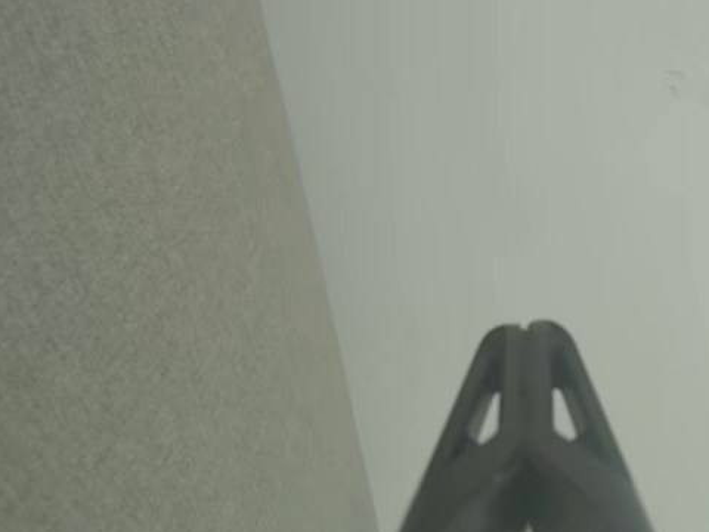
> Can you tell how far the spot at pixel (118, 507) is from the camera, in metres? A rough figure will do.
It's about 0.25 metres away.
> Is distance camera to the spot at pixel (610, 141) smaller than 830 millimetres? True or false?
True.
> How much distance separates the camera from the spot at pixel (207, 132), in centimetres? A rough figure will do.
Looks like 30 centimetres.
